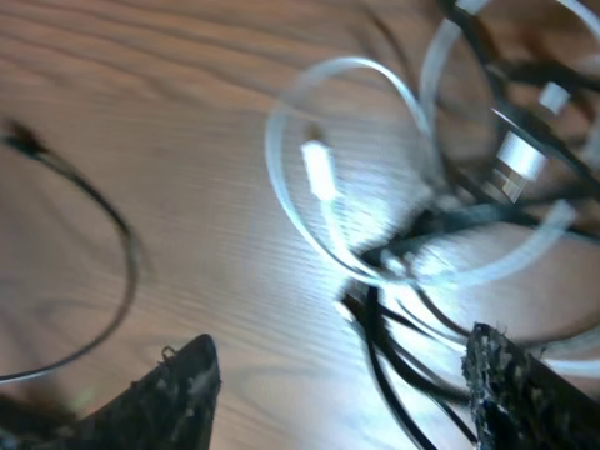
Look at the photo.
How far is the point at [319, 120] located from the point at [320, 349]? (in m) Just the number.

0.157

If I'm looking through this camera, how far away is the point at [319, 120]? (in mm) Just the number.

215

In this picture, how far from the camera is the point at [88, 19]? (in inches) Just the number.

9.7

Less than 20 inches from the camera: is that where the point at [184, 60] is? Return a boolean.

true

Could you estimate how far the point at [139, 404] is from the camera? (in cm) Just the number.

6.7

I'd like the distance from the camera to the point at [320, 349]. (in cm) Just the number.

28.2

